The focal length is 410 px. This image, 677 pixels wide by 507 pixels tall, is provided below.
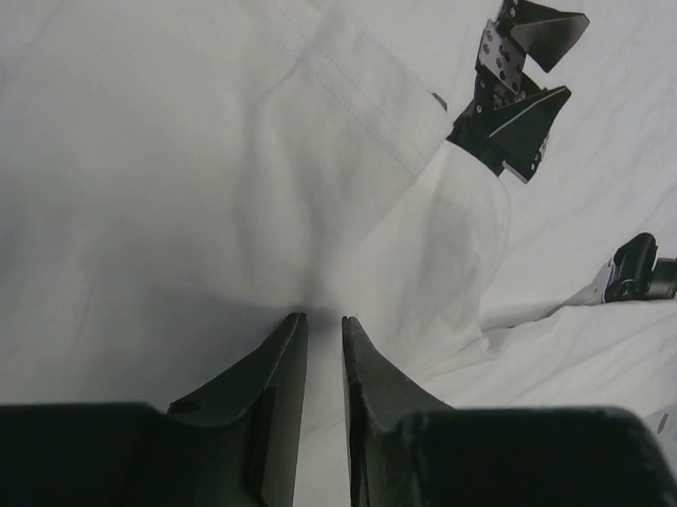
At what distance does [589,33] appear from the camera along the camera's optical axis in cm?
19.5

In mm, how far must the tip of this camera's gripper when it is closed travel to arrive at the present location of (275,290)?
21

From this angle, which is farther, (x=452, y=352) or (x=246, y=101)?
(x=452, y=352)

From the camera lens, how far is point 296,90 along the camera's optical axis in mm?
135

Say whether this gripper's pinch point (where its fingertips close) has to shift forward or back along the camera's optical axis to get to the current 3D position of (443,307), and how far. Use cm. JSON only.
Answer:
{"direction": "forward", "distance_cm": 4.3}

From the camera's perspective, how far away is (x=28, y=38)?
0.322 ft

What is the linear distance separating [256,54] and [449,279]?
123mm

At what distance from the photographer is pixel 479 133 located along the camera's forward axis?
175 mm

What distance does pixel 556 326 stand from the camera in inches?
9.69

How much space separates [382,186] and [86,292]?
106 millimetres

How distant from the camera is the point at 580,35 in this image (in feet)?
0.628

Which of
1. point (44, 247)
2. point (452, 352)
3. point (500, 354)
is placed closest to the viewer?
point (44, 247)

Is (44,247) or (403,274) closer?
(44,247)

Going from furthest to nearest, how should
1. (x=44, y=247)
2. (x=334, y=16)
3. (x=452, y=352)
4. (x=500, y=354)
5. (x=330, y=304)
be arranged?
1. (x=500, y=354)
2. (x=452, y=352)
3. (x=330, y=304)
4. (x=334, y=16)
5. (x=44, y=247)

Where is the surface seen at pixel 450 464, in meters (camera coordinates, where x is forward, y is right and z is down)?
(0.031, 0.008, 0.016)

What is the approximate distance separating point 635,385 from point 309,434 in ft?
1.011

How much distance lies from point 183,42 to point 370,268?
10.2cm

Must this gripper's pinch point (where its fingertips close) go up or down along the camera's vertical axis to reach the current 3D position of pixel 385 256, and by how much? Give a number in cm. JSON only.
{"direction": "up", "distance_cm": 2.5}

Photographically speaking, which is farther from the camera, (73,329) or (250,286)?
(250,286)

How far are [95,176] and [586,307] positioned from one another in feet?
0.869

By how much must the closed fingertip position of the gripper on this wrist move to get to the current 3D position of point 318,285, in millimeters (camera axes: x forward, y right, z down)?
(12, -2, -13)

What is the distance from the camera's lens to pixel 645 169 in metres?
0.248

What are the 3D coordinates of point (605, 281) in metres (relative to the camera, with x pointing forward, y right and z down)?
(0.256, 0.163, 0.015)

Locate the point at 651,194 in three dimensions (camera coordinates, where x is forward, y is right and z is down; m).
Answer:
(0.259, 0.194, -0.039)

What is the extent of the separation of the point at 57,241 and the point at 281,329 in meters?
0.067

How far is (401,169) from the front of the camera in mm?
162

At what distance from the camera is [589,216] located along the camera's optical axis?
0.230m
